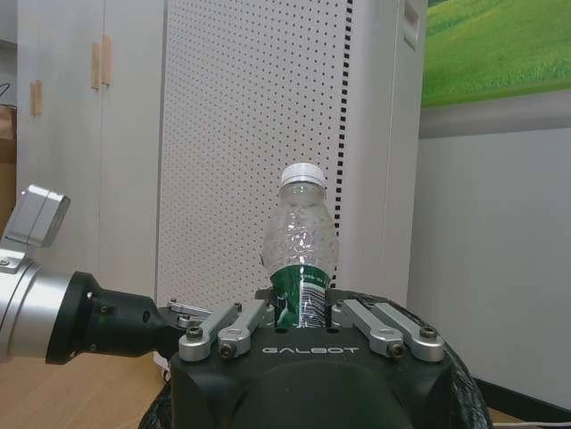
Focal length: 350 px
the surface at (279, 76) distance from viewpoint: 62.3 centimetres
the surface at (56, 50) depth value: 144.0 centimetres
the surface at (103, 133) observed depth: 120.4 centimetres
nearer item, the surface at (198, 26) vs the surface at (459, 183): the surface at (198, 26)
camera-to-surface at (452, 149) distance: 93.0 centimetres
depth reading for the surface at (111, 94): 115.8 centimetres
